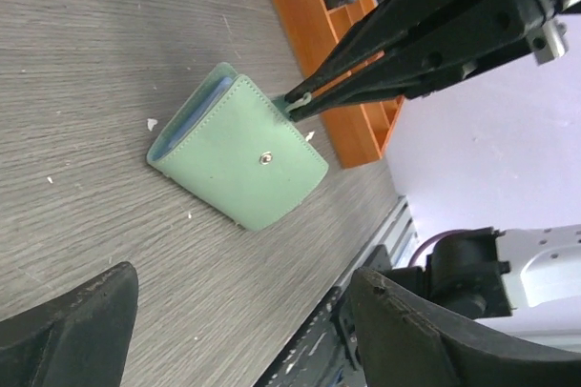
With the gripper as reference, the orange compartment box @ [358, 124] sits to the right.
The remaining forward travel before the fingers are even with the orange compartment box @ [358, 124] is 31.3 centimetres.
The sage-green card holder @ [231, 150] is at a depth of 24.8 centimetres.
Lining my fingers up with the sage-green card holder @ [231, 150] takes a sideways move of 0.9 centimetres left.
